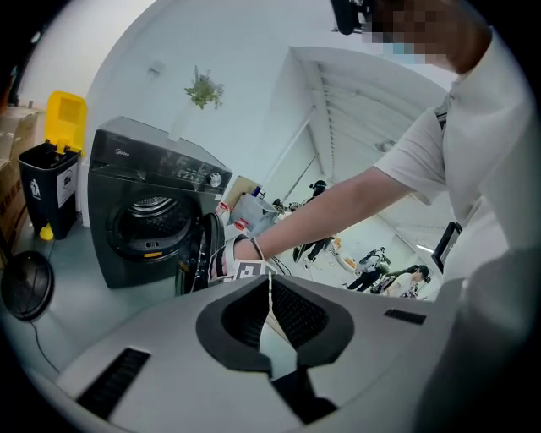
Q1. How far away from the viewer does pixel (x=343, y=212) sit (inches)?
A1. 9.8 inches

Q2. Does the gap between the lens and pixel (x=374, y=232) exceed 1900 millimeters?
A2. Yes

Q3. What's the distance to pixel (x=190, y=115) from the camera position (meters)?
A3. 0.471 meters

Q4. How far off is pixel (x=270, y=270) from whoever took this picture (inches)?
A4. 10.0 inches

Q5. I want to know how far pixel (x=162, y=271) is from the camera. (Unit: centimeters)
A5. 63.4 centimeters

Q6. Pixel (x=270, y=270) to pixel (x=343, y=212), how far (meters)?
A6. 0.195 meters

